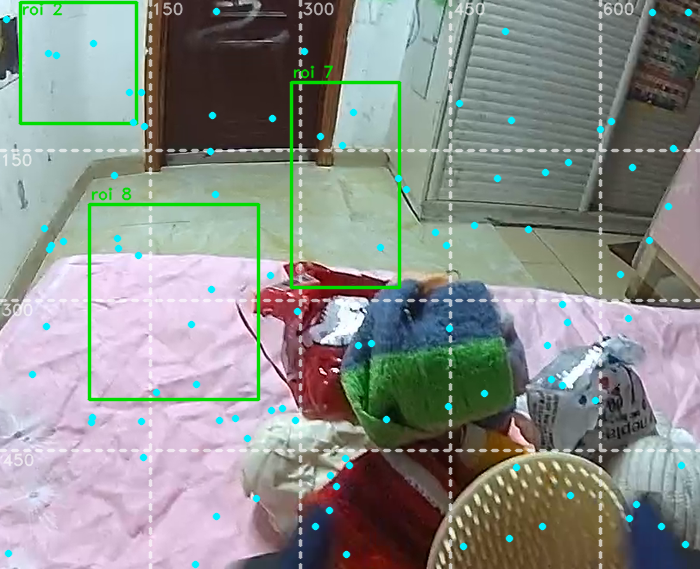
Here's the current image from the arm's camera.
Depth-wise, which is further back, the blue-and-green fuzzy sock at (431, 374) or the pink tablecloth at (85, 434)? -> The more distant is the pink tablecloth.
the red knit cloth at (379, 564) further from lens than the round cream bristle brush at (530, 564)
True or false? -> True
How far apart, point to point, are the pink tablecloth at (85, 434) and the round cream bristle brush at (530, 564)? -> Best guess: 7.3 inches.
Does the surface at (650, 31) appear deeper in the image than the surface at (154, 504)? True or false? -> True
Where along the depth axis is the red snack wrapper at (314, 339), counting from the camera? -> Maybe 7.7 inches.
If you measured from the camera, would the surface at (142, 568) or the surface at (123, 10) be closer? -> The surface at (142, 568) is the nearer one.
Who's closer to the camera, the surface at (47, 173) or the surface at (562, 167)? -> Closer: the surface at (47, 173)
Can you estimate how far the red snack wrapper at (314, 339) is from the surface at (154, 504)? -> approx 3.5 inches
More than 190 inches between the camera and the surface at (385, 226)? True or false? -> False
